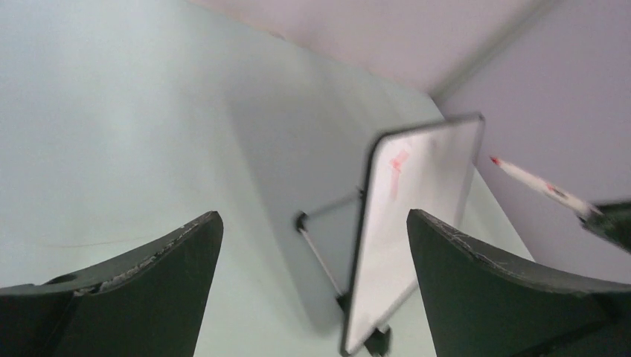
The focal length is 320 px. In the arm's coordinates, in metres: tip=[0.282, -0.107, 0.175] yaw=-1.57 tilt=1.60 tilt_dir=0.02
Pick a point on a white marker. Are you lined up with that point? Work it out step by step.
White marker: pixel (533, 181)
Going straight down, the gripper lands at: (200, 322)
Offset right in the image ≈ 0.173 m
Offset up in the image ≈ 0.076 m
Image right, in the arm's axes = (cos(yaw), sin(yaw)) = (cos(-1.57), sin(-1.57)) = (0.001, -1.000)
Image up, in the arm's axes = (-sin(yaw), cos(yaw)) = (1.000, 0.001)
Move = offset right * image right + offset up * image up = 0.173 * (0.001, -1.000) + 0.076 * (1.000, 0.001) = (0.076, -0.173) m
New position = tip + move = (0.282, -0.107) + (0.076, -0.173) = (0.358, -0.280) m
Length of the move = sqrt(0.076^2 + (-0.173)^2) = 0.189 m
Lined up (within 0.02 m)? 0.189 >= 0.02, so no
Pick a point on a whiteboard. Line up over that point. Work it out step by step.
Whiteboard: pixel (419, 167)
Going straight down, the gripper lands at: (200, 322)
Offset right in the image ≈ 0.127 m
Offset up in the image ≈ 0.118 m
Image right, in the arm's axes = (cos(yaw), sin(yaw)) = (cos(-1.57), sin(-1.57)) = (0.001, -1.000)
Image up, in the arm's axes = (-sin(yaw), cos(yaw)) = (1.000, 0.001)
Move = offset right * image right + offset up * image up = 0.127 * (0.001, -1.000) + 0.118 * (1.000, 0.001) = (0.118, -0.127) m
New position = tip + move = (0.282, -0.107) + (0.118, -0.127) = (0.400, -0.234) m
Length of the move = sqrt(0.118^2 + (-0.127)^2) = 0.173 m
Lined up before moving (within 0.02 m)? 0.173 >= 0.02, so no
